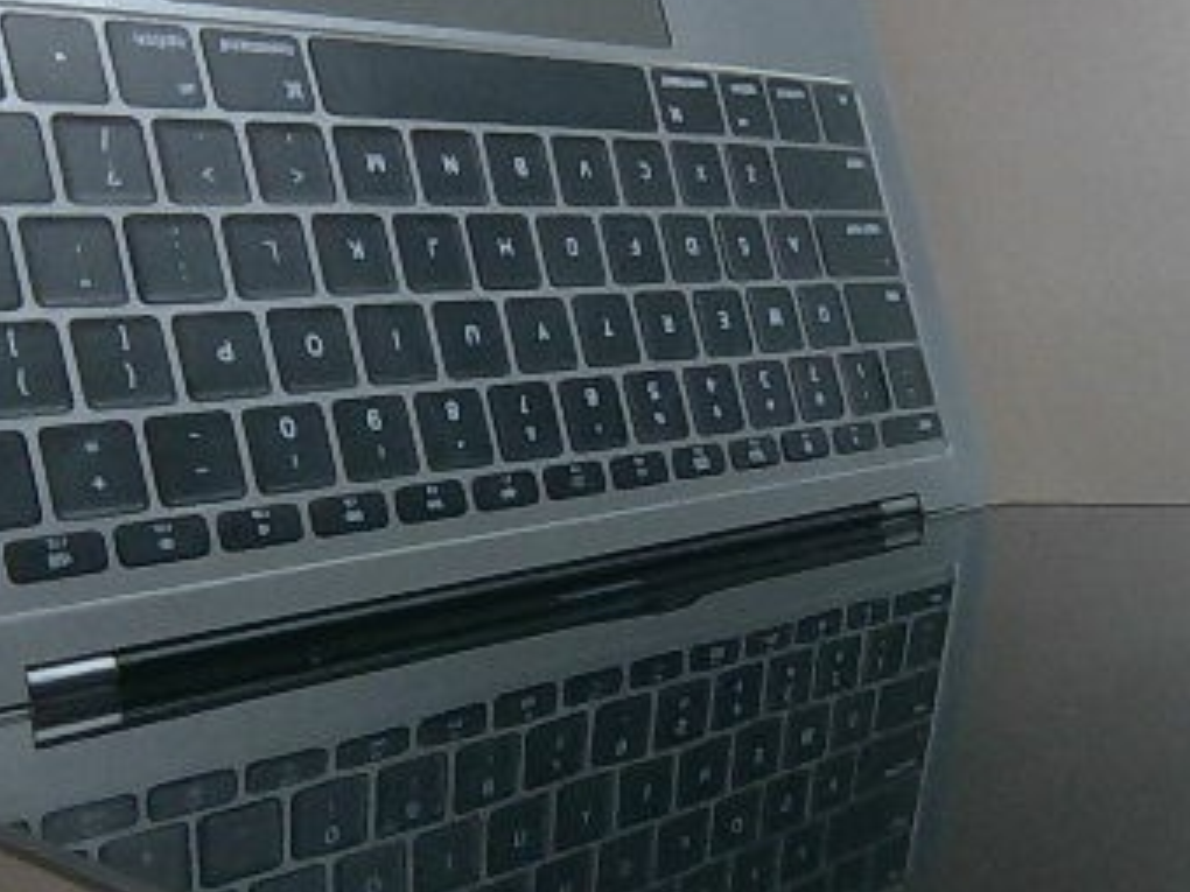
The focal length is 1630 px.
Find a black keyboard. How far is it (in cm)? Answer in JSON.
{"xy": [180, 292], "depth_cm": 29.8}
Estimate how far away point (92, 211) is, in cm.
29.1
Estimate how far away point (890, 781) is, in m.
0.188
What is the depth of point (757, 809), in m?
0.182
